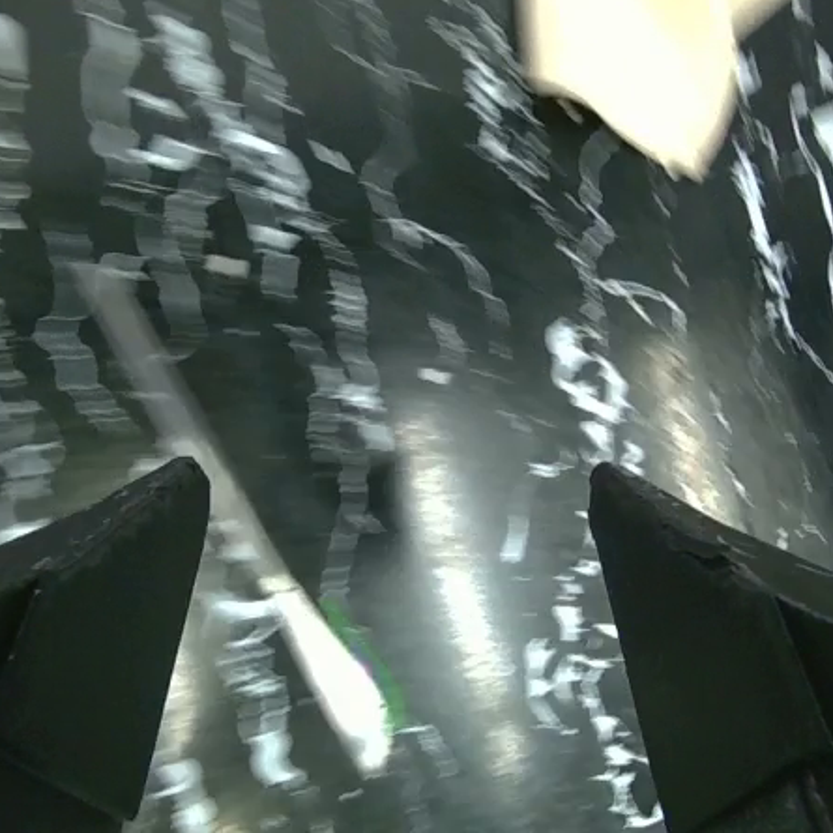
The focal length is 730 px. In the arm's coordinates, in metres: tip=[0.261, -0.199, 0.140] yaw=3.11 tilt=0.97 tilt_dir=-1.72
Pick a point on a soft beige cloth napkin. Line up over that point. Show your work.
Soft beige cloth napkin: at (631, 19)
Spot straight below the gripper: (351, 471)
Gap right in the image ≈ 0.110 m
Gap up in the image ≈ 0.186 m
Image right, in the arm's axes = (cos(yaw), sin(yaw)) = (cos(3.11), sin(3.11)) = (-1.000, 0.032)
Image up, in the arm's axes = (-sin(yaw), cos(yaw)) = (-0.032, -1.000)
Move = gap right · image right + gap up · image up = 0.110 · (-1.000, 0.032) + 0.186 · (-0.032, -1.000) = (-0.116, -0.182) m
Goal = tip + move = (0.261, -0.199) + (-0.116, -0.182) = (0.145, -0.381) m
Length of the move = √((-0.116)² + (-0.182)²) = 0.216 m
Lined up before the move (within 0.02 m)? 0.216 ≥ 0.02, so no
